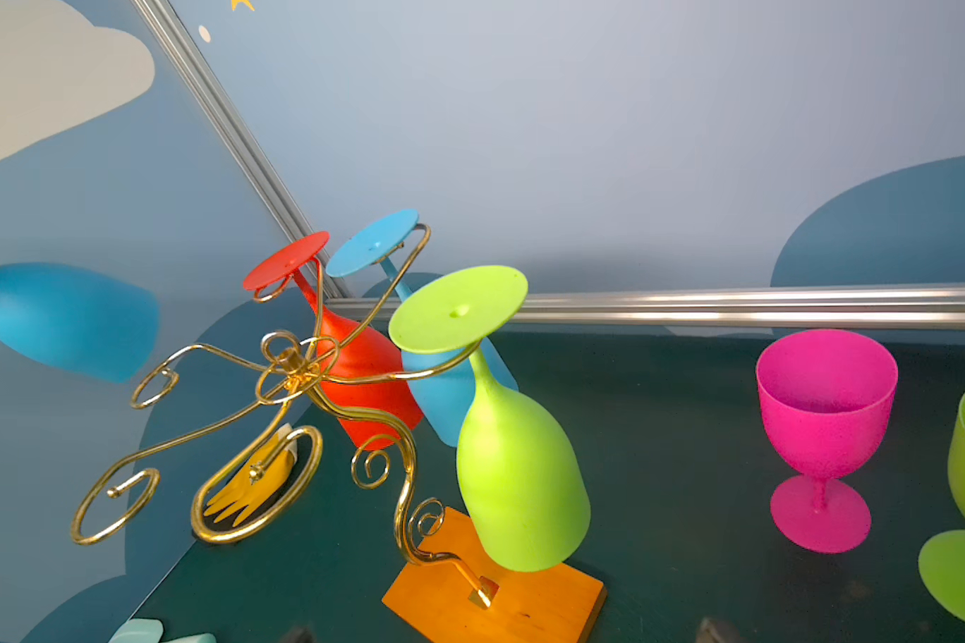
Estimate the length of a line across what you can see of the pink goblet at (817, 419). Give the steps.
Real size ~ 18.2 cm
Opposite edges: (795, 543), (834, 330)
Apparent size = sqrt((834 - 795)**2 + (543 - 330)**2) = 217 px
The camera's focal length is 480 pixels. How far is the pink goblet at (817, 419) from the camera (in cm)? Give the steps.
Distance = focal length * real size / apparent size = 480 * 18.2 / 217 = 40.3 cm
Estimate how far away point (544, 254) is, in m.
0.680
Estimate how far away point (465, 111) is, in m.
0.592
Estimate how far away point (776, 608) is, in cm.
39.1
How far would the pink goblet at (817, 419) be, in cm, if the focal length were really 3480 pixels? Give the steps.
Distance = focal length * real size / apparent size = 3480 * 18.2 / 217 = 291.9 cm
